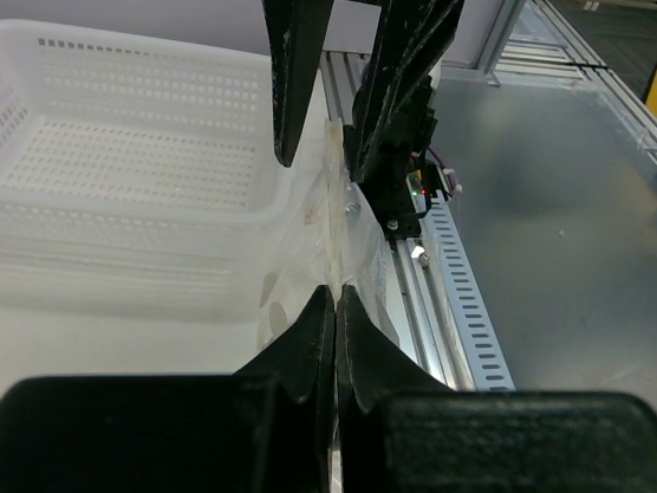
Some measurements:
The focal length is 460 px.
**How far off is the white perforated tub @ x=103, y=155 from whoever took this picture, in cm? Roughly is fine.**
Around 54 centimeters

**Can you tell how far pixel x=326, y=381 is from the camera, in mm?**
Around 81 millimeters

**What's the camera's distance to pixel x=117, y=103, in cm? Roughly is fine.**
Around 56 centimeters

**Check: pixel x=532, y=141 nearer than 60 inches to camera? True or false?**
True

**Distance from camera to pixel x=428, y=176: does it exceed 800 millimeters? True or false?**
False

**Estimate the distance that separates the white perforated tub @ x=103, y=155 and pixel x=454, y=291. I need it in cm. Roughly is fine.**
Around 43 centimeters

